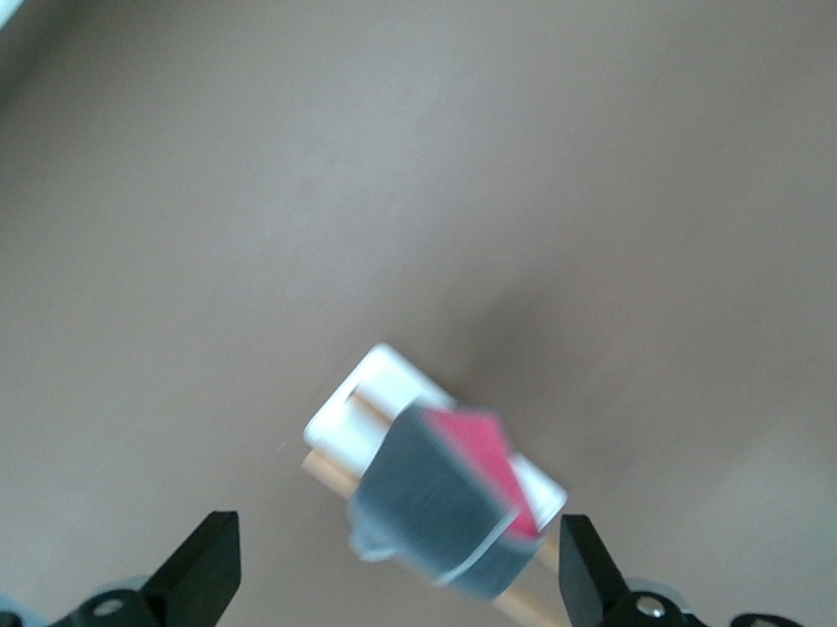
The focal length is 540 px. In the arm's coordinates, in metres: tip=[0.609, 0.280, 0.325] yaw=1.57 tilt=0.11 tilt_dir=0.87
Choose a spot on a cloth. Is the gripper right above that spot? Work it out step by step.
Cloth: pixel (437, 507)
Spot straight below the gripper: (395, 331)
Gap right in the image ≈ 0.018 m
Gap up in the image ≈ -0.046 m
Image right, in the arm's axes = (cos(yaw), sin(yaw)) = (cos(1.57), sin(1.57)) = (0.001, 1.000)
Image up, in the arm's axes = (-sin(yaw), cos(yaw)) = (-1.000, 0.001)
Move = gap right * image right + gap up * image up = 0.018 * (0.001, 1.000) + (-0.046) * (-1.000, 0.001) = (0.046, 0.018) m
Target = tip + move = (0.609, 0.280) + (0.046, 0.018) = (0.655, 0.298) m
Length of the move = sqrt(0.046^2 + 0.018^2) = 0.049 m
Lined up (within 0.02 m)? 0.049 >= 0.02, so no
